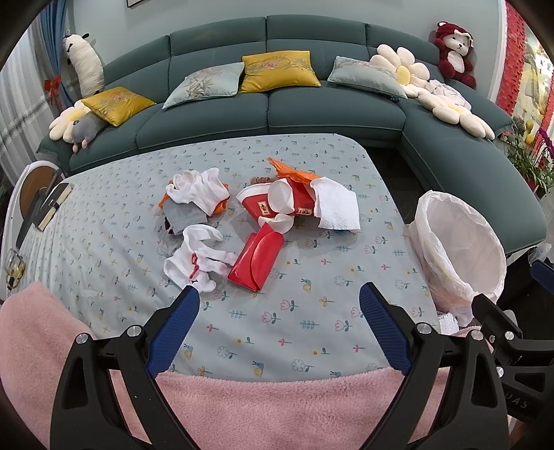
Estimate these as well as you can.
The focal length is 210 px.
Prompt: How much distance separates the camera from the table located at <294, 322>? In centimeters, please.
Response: approximately 25.9 centimeters

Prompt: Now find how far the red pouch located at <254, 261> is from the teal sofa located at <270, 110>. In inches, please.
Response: approximately 32.2 inches

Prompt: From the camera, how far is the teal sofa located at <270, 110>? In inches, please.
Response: approximately 34.3 inches

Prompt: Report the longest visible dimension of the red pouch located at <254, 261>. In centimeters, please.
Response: approximately 9.2 centimeters

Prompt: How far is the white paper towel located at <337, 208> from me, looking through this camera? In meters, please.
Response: approximately 0.324 meters

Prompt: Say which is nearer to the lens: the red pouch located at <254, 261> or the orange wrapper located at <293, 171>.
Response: the red pouch

